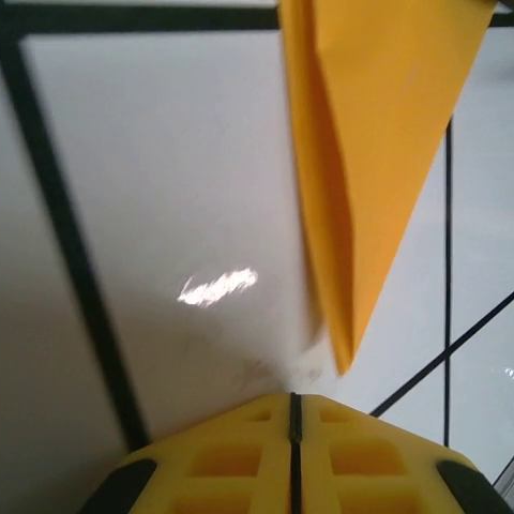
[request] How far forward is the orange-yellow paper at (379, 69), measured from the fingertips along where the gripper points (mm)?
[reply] The orange-yellow paper: 31 mm.
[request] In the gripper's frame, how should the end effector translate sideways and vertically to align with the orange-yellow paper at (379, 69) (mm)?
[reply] The gripper should go 18 mm right and 69 mm up.
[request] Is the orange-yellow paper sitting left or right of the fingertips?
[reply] Right, as far as I can tell.
